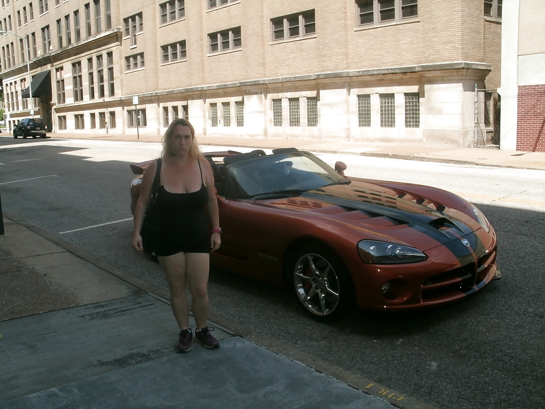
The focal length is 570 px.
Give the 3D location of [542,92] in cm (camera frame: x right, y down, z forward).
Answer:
(917, -379, 1941)

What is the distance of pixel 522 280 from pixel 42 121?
162ft

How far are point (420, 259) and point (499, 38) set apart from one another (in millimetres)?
22858

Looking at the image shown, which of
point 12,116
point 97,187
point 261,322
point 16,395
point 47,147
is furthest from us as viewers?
point 12,116

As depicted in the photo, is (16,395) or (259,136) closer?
(16,395)

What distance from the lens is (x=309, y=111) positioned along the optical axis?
2941 centimetres

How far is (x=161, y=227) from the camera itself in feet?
13.1

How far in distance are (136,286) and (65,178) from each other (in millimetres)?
11831

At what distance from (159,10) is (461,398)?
137 feet

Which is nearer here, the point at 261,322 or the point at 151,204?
the point at 151,204

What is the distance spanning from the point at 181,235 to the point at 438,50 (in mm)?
21409

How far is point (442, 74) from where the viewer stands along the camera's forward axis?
2264 cm

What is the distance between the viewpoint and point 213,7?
118ft

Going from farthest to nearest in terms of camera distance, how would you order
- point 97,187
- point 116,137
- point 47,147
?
1. point 116,137
2. point 47,147
3. point 97,187

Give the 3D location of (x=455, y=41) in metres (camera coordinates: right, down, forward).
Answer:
(7.22, -6.44, 22.52)

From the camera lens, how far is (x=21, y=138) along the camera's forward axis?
162 ft

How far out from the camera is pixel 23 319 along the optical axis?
495 centimetres

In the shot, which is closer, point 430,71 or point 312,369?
point 312,369

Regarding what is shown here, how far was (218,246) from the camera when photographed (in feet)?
14.0

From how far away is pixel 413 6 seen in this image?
78.9 feet

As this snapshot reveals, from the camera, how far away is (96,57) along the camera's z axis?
170ft

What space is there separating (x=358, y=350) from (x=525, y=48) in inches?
724

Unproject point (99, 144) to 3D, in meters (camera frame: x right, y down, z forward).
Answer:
(-10.41, -3.62, 34.31)
